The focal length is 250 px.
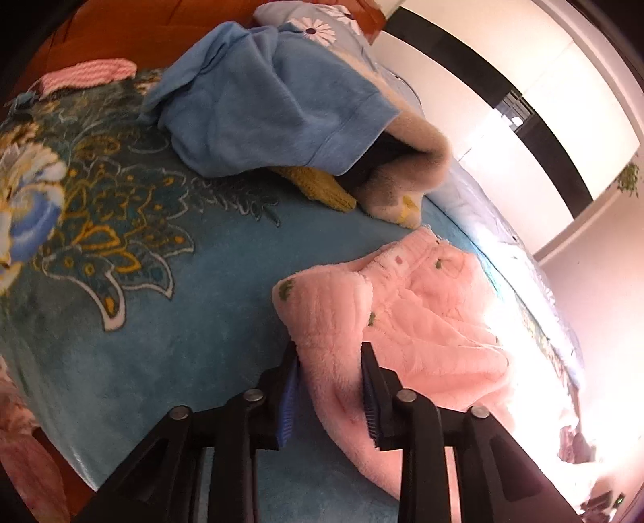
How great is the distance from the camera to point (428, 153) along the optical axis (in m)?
0.24

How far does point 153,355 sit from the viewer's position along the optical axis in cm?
11.1

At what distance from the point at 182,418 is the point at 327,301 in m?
0.07

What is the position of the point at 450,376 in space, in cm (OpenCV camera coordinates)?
(10.0, 7.5, 17.3)

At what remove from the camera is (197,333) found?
0.436ft

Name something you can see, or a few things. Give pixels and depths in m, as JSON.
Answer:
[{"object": "teal floral blanket", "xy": [121, 302], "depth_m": 0.112}, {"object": "pink fleece", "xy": [403, 322], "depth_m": 0.192}]

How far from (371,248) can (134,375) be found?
0.844ft

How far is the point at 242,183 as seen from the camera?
23.0 centimetres

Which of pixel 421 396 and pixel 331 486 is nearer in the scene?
pixel 421 396

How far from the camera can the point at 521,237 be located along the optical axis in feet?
4.95

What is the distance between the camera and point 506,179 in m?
1.33

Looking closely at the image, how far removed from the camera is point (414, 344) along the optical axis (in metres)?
0.17

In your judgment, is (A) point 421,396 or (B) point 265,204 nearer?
(A) point 421,396

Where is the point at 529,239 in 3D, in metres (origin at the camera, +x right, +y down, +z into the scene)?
(1.646, -0.357, 1.482)

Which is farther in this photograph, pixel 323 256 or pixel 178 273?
pixel 323 256

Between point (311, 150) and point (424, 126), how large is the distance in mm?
144

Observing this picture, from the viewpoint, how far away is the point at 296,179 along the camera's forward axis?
0.22 metres

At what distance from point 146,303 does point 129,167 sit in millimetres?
153
